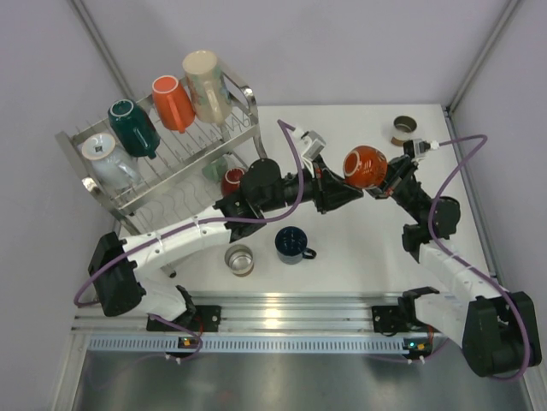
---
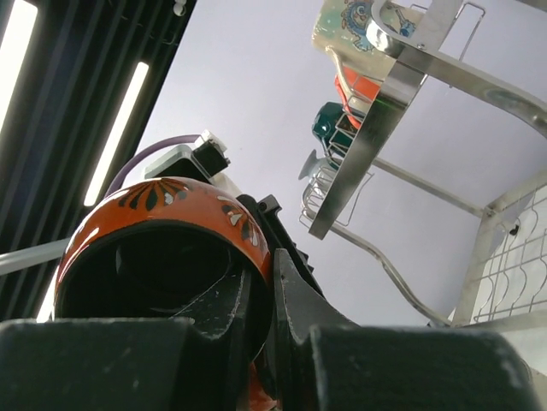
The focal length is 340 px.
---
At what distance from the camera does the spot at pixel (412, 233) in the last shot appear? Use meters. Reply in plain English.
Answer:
The estimated depth of the spot at pixel (412, 233) in the last shot from the camera is 0.816 m.
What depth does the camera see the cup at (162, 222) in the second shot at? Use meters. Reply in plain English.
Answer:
The image puts the cup at (162, 222) in the second shot at a depth of 0.105 m.
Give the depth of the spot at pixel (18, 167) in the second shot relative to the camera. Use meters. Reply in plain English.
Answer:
The scene depth at the spot at pixel (18, 167) in the second shot is 1.766 m.
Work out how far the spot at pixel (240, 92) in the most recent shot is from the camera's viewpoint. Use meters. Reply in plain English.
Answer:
The estimated depth of the spot at pixel (240, 92) in the most recent shot from the camera is 0.860 m.
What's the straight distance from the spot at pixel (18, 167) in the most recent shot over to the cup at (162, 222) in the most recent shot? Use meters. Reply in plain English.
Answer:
Going straight from the spot at pixel (18, 167) in the most recent shot to the cup at (162, 222) in the most recent shot covers 2.138 m.
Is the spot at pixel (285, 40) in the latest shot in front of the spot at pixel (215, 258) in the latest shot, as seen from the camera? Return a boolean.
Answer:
false
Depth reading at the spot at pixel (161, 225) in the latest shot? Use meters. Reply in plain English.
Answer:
The camera sees the spot at pixel (161, 225) in the latest shot at a depth of 0.105 m.
